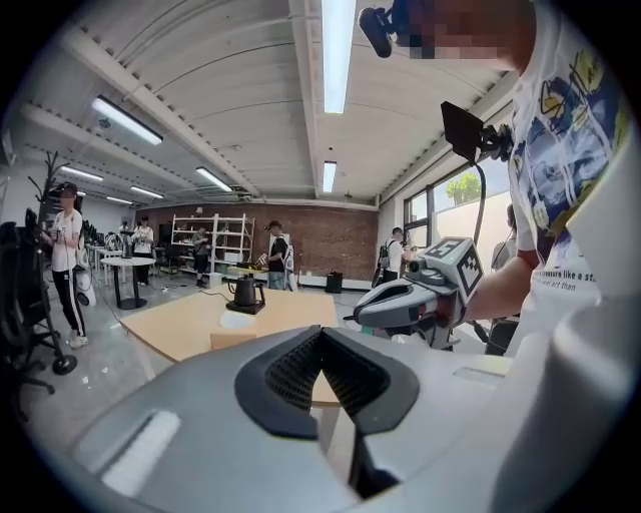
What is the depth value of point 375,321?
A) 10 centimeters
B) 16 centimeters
B
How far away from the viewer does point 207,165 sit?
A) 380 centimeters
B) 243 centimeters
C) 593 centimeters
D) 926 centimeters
B
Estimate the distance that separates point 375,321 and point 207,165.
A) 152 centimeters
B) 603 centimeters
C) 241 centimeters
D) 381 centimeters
D
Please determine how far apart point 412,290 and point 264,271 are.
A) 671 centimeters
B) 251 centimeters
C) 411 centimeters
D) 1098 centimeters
B
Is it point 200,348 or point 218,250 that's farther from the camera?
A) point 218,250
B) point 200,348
A
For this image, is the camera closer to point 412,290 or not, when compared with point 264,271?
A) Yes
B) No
A
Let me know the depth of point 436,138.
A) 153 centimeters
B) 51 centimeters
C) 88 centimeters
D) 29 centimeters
A
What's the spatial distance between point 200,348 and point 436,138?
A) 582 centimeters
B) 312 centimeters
B
